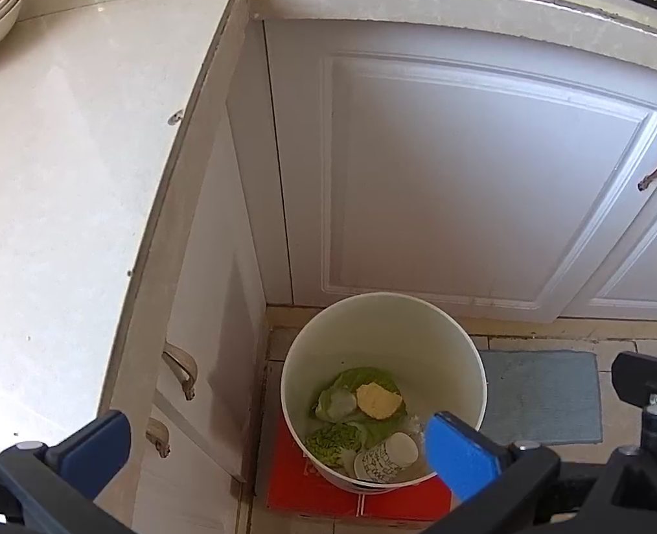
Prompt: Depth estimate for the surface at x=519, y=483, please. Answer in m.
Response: 0.080

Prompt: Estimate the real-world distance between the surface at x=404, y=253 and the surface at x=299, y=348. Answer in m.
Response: 0.334

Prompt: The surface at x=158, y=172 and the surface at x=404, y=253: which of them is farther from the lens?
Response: surface at x=404, y=253

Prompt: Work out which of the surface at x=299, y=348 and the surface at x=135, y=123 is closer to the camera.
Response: surface at x=135, y=123

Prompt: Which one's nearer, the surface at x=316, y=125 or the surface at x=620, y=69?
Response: surface at x=620, y=69

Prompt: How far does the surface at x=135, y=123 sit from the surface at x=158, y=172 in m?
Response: 0.049

